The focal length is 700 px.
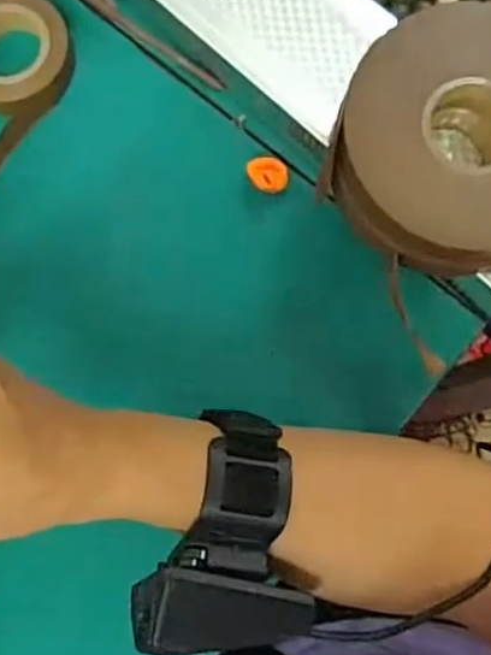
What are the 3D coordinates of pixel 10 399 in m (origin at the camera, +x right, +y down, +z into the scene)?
(-0.080, 0.024, 0.236)

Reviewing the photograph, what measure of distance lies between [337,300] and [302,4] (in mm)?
149

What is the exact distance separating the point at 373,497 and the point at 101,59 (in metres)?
0.261

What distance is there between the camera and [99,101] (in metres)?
0.374

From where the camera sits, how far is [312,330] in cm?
36.0

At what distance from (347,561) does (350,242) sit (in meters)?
0.152

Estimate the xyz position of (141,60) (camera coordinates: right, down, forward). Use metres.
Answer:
(-0.056, -0.142, 0.375)

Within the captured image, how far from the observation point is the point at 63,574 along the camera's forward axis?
0.331m

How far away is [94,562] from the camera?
334mm

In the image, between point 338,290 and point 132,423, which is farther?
point 338,290

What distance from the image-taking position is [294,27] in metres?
0.356

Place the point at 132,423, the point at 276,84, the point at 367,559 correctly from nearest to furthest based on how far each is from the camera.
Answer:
the point at 132,423
the point at 367,559
the point at 276,84

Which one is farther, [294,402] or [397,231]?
[294,402]

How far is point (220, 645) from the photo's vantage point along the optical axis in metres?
0.270

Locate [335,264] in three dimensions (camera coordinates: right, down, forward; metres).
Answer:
(0.045, -0.032, 0.356)

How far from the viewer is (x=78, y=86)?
37.2cm

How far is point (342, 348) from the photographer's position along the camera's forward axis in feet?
1.172

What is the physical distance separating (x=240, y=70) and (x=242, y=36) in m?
0.017

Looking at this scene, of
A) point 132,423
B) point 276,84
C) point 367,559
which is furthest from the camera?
point 276,84

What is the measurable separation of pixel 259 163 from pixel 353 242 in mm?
63

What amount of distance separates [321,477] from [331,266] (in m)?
0.110

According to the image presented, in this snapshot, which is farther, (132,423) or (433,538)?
(433,538)

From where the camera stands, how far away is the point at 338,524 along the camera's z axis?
297mm
